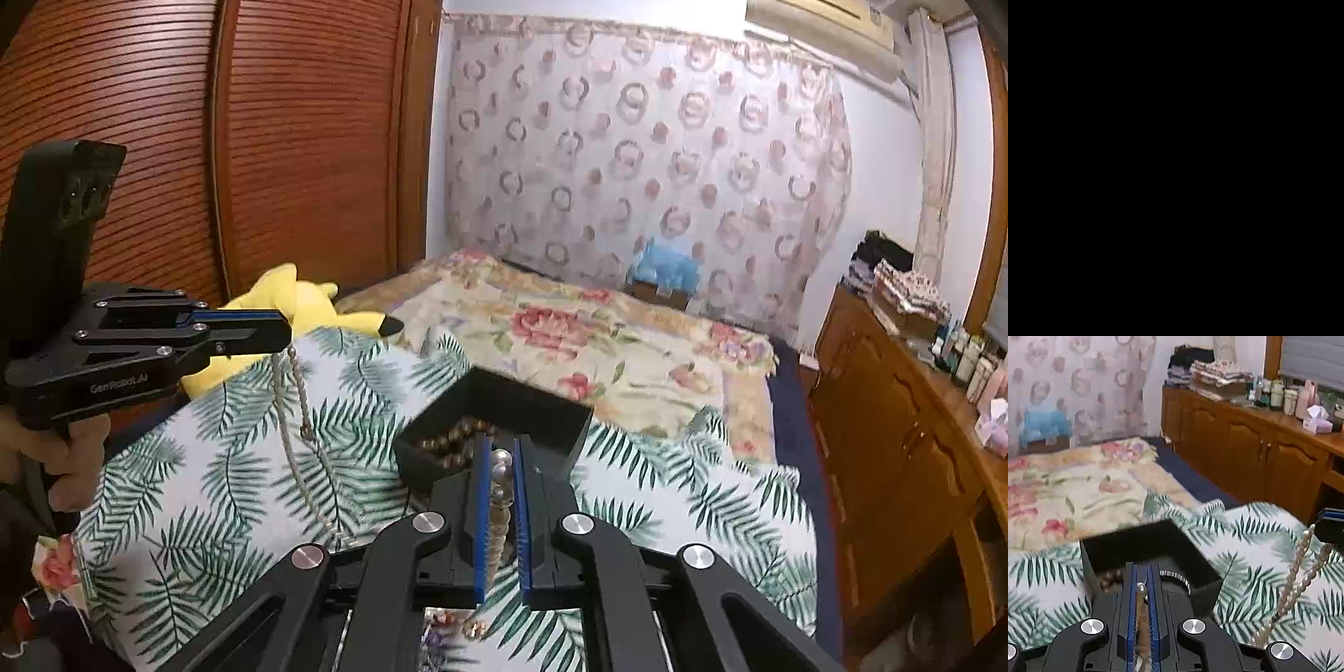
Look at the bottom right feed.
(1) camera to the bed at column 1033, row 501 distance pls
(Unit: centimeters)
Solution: The bed at column 1033, row 501 sits about 99.4cm away.
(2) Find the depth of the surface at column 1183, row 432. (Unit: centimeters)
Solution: It's 215.2cm away.
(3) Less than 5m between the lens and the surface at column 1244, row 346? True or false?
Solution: True
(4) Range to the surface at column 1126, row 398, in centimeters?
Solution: Roughly 207.6cm.
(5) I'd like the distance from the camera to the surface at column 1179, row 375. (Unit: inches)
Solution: 81.9in or so.
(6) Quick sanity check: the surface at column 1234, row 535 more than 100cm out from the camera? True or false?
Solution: False
